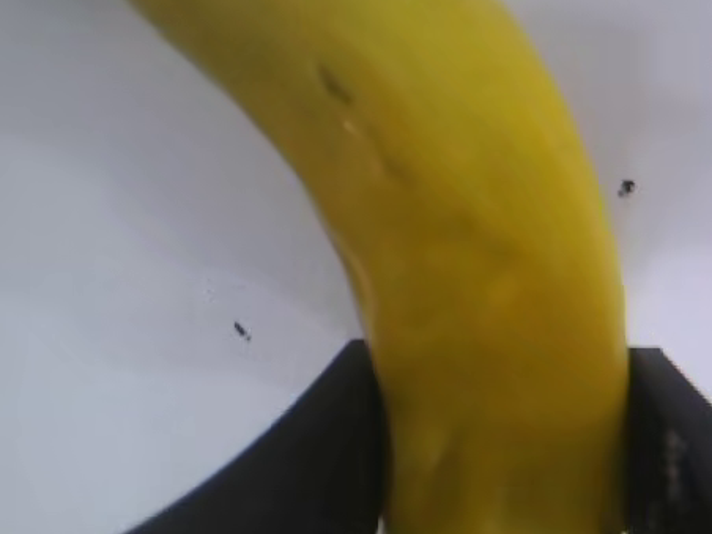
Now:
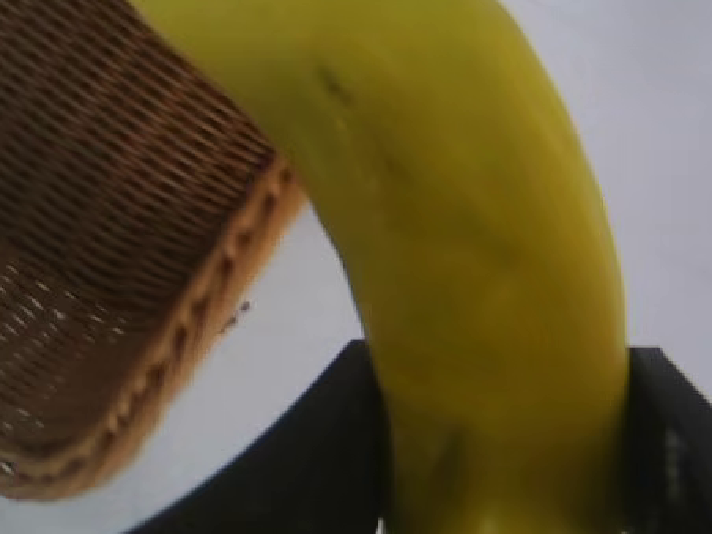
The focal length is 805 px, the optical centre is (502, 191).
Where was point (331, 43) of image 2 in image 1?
moved
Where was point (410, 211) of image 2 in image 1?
moved
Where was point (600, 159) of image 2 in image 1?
out of view
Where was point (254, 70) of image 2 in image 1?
moved
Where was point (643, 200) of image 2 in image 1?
out of view
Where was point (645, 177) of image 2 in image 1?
out of view
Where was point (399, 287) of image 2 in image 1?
moved
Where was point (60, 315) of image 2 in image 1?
out of view
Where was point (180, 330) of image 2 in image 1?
out of view
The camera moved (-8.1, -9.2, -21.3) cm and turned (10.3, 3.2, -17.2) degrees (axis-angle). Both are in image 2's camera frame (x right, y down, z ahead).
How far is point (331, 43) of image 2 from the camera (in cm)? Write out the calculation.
Match in image 1: it moved, so can't triangulate
Depth: about 9.0 cm
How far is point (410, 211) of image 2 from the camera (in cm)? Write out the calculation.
Match in image 1: it moved, so can't triangulate
Depth: about 9.2 cm
